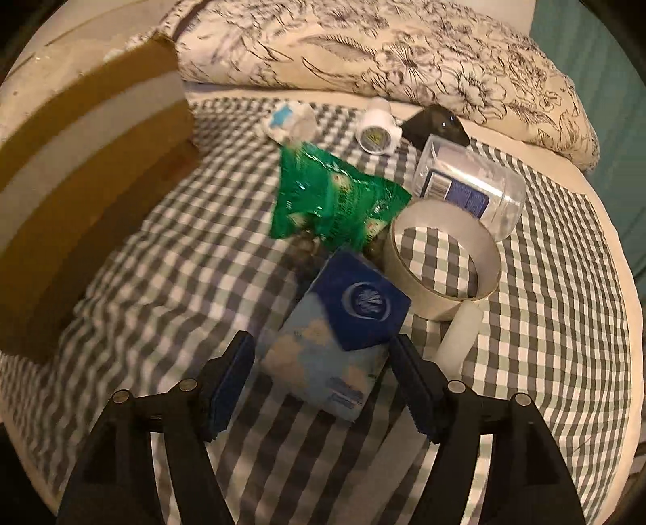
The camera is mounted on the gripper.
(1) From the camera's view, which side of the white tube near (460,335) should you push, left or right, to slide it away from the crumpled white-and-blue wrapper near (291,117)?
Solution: left
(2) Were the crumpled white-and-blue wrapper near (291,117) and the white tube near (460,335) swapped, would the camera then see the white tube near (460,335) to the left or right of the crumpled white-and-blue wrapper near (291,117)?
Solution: left
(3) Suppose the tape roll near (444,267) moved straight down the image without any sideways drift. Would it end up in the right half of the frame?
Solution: yes
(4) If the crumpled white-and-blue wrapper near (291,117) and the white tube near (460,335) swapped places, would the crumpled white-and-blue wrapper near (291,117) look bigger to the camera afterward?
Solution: yes
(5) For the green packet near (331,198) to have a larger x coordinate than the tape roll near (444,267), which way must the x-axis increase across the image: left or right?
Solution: left
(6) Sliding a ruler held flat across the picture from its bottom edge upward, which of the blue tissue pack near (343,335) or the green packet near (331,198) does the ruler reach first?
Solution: the blue tissue pack
